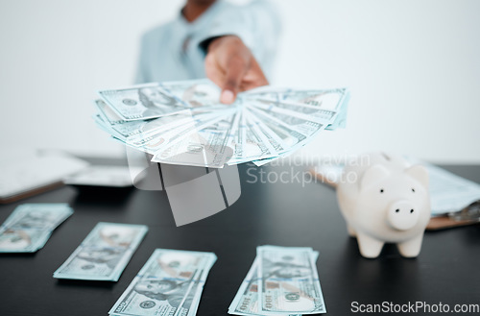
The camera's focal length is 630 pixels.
> Depth reading at the white piggy bank at [385, 203], in millimeters? Roughly is fine. Return JSON.
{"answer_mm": 637}
> Can you measure the white piggy bank at [385, 203] to the us hundred dollar bill at [103, 253], in millimeters? Roughly is fine. Return JSON.
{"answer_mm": 299}
> Range to the us hundred dollar bill at [103, 253], in millimeters? Roughly is fine. Return JSON.
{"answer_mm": 662}
> Let me check the distance from the spot at pixel [273, 267] to the spot at pixel [164, 126]. I need it in millimeters. Roughly is fine. Return JSON.
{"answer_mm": 180}
> How far is the spot at pixel [294, 236] from where the picture was taken, in millimeters? Roughly is fine. Return JSON.
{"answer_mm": 703}
> Distance from the spot at pixel [294, 236] to the spot at pixel [430, 271], in millimeters? Roughly is fine. Return JSON.
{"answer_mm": 152}
> If I'm looking through this camera, how far away is the spot at pixel [273, 267], in millimeters? Roughly is fine. Return JSON.
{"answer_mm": 638}
> Report the depth value at the spot at pixel [430, 271]. I need it in millimeters. Roughly is fine. Return JSON.
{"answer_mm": 631}
